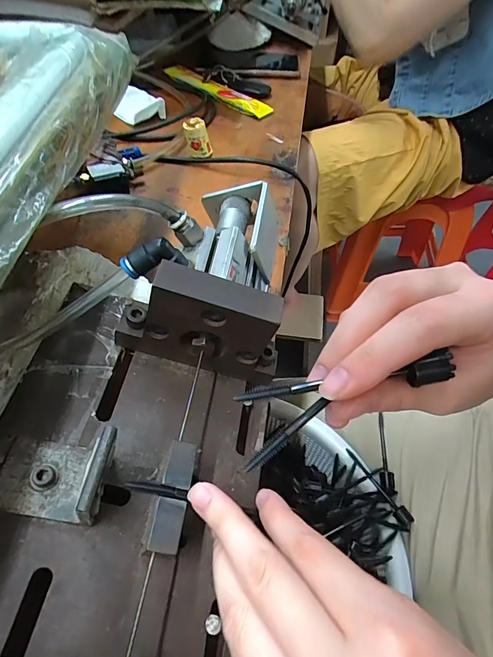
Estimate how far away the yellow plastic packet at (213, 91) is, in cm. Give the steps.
Edge pixels: (165, 69), (270, 115)
Actual size ≈ 17.0 cm
Apparent size = √((270 − 165)² + (115 − 69)²) = 115 px
Focal length ≈ 390 px
Depth = focal length × actual size ÷ apparent size = 390 × 17.0 ÷ 115 = 57.7 cm
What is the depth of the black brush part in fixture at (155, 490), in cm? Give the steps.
Edge pixels: (125, 483), (187, 495)
Actual size ≈ 3.0 cm
Apparent size = √((187 − 125)² + (495 − 483)²) = 63 px
Depth = focal length × actual size ÷ apparent size = 390 × 3.0 ÷ 63 = 18.6 cm
